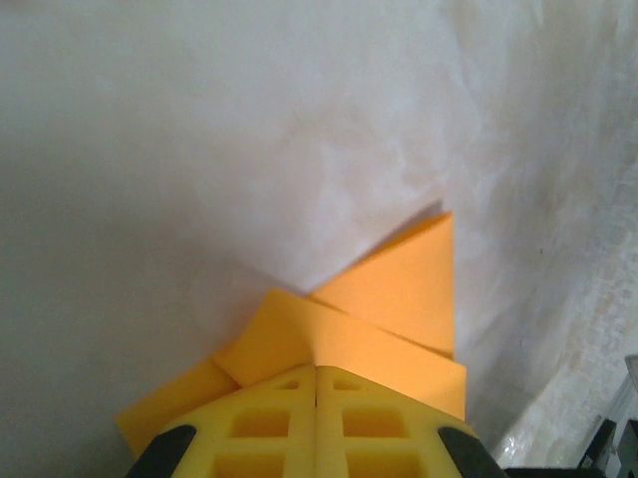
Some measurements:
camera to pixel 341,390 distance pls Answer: 78 millimeters.
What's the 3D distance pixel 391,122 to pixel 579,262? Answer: 197 millimeters.
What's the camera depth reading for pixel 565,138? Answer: 172 millimeters.
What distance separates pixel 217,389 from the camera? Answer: 77 millimeters.
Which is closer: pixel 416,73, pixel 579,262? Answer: Pixel 416,73.
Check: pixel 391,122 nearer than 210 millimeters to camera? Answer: Yes.
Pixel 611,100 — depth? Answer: 203 millimeters.
